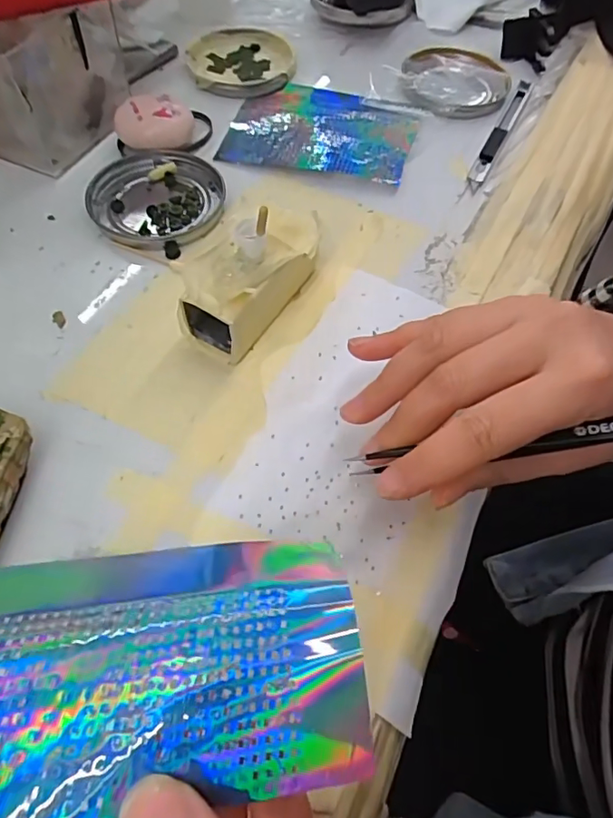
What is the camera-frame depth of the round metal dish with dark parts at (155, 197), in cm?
31.7
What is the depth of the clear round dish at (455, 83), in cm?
39.0
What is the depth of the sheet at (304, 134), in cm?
36.0
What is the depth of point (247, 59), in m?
0.394
